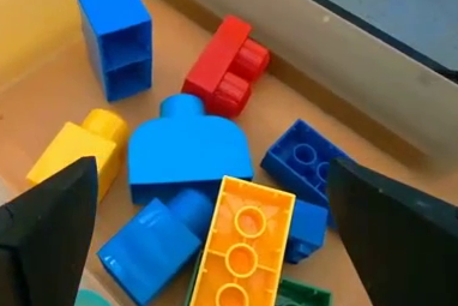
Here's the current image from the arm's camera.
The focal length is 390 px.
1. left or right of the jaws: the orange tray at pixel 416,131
Right.
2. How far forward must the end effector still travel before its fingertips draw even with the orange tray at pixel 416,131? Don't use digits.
Four inches.
